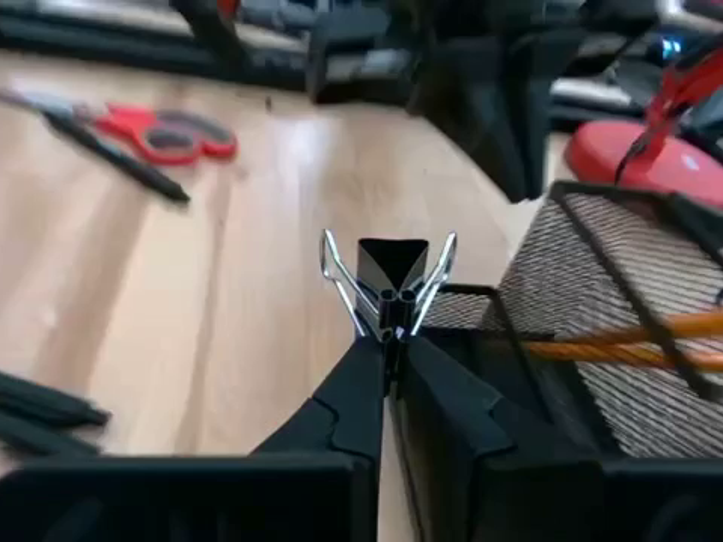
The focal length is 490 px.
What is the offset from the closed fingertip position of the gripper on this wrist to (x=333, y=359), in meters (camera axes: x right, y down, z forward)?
(-0.019, 0.023, 0.120)

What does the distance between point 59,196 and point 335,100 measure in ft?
0.546

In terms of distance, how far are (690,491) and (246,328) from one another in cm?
21.1

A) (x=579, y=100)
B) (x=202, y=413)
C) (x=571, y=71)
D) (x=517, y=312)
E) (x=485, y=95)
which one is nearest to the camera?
(x=202, y=413)

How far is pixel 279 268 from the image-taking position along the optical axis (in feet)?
0.871

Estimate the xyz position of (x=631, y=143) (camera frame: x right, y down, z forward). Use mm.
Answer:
(234, -110, 430)

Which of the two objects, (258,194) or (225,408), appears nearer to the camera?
(225,408)

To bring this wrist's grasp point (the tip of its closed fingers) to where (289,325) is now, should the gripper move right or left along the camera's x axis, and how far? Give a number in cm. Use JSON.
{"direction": "left", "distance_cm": 4.1}

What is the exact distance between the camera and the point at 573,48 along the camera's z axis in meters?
0.261

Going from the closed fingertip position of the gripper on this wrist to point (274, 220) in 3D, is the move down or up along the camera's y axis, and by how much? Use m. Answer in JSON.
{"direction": "up", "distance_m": 0.049}

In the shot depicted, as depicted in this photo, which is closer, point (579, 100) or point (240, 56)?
point (240, 56)

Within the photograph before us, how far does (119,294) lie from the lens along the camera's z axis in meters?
0.228

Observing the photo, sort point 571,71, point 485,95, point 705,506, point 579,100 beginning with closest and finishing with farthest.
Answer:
point 705,506 → point 485,95 → point 571,71 → point 579,100

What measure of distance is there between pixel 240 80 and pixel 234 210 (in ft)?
0.597

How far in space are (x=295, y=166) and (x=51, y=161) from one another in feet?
0.507

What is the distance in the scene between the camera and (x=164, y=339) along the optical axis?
21.6cm

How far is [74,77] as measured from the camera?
0.370m

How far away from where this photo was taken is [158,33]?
1.392ft

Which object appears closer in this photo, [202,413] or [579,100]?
[202,413]

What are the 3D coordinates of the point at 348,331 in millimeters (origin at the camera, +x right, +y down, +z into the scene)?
(-7, 30, 244)

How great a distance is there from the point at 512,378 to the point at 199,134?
25.9 centimetres

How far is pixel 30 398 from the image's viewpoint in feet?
0.572

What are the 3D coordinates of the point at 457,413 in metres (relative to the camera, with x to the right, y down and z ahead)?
(0.013, 0.020, 0.069)

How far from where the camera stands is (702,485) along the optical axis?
3.5cm

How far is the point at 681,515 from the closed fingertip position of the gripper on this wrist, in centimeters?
7.6

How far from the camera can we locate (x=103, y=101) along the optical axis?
0.354 metres

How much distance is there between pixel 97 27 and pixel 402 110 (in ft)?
0.915
